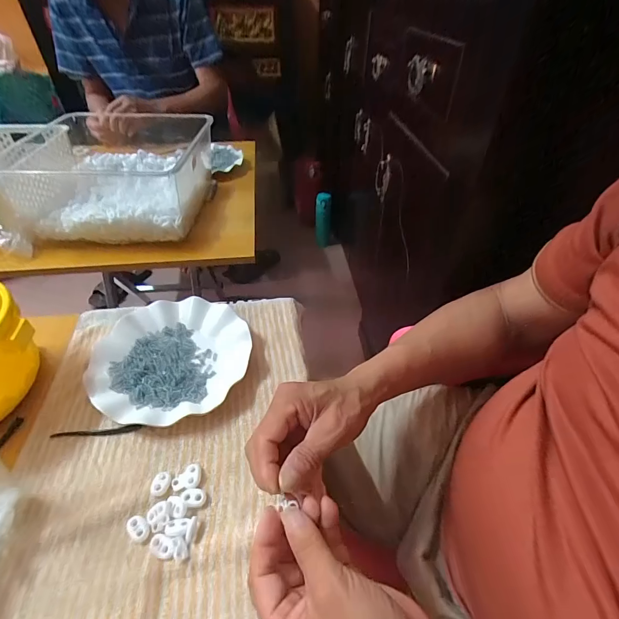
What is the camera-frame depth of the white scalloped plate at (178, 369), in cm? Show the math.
Opposite edges: (89, 360), (249, 360)
Real size parallel to the image plane ≈ 19.3 cm
Size in pixels = 249 - 89 = 160 px
Focal length ≈ 350 px
Depth = focal length × real size / size in pixels = 350 × 19.3 / 160 = 42.2 cm
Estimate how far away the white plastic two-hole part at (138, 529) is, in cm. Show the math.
Opposite edges: (138, 515), (138, 543)
Real size parallel to the image plane ≈ 2.4 cm
Size in pixels = 543 - 515 = 28 px
Depth = focal length × real size / size in pixels = 350 × 2.4 / 28 = 30.0 cm
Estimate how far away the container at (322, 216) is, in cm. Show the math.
Opposite edges: (323, 192), (322, 247)
Real size parallel to the image plane ≈ 23.3 cm
Size in pixels = √((323 - 322)² + (247 - 192)²) = 55 px
Depth = focal length × real size / size in pixels = 350 × 23.3 / 55 = 148.3 cm
